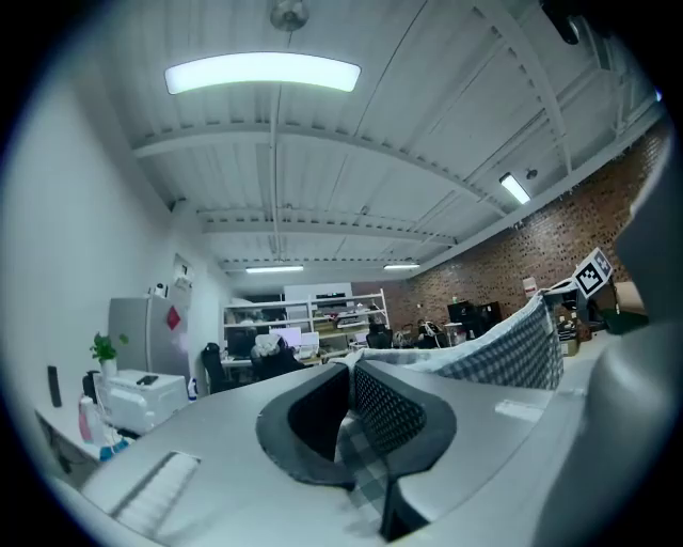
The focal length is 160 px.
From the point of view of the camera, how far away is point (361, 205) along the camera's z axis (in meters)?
2.328

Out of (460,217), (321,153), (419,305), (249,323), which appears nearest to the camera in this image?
(321,153)

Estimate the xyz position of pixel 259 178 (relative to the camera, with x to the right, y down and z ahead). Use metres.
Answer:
(-1.000, -1.147, 1.573)

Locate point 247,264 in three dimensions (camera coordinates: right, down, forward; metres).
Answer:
(-2.307, -0.292, 3.412)

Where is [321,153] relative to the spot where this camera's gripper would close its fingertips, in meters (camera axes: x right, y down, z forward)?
(-0.257, -1.358, 1.325)

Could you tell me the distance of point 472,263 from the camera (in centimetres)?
336.1

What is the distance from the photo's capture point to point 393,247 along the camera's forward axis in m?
3.951

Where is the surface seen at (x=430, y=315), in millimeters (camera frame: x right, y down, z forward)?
(2683, 1225, 4630)

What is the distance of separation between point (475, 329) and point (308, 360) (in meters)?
3.019

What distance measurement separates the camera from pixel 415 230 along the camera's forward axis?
10.537 ft

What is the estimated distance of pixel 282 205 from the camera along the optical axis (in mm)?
2069

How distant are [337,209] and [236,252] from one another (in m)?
2.336

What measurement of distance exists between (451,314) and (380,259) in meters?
2.436

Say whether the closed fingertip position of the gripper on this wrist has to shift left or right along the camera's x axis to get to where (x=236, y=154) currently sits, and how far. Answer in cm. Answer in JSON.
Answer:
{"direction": "left", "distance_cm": 111.7}

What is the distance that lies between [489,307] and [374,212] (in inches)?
121.28

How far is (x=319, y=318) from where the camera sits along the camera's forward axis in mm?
3509

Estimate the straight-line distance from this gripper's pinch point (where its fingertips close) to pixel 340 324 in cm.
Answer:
374.9

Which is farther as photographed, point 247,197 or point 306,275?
point 306,275

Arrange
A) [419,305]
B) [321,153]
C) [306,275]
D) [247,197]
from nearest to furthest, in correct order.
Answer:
[321,153] < [247,197] < [306,275] < [419,305]

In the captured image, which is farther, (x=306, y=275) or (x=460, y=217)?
(x=306, y=275)

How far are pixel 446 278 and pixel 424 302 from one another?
118.0 cm

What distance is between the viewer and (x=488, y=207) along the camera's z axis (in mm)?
2497

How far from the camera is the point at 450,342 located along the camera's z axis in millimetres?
3549

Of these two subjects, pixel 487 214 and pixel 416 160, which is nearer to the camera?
pixel 416 160

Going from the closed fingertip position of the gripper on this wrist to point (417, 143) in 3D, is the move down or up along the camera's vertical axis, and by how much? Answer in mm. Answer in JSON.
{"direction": "up", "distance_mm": 1520}

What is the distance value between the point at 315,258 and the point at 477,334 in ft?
12.639

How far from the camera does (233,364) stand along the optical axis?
225.0cm
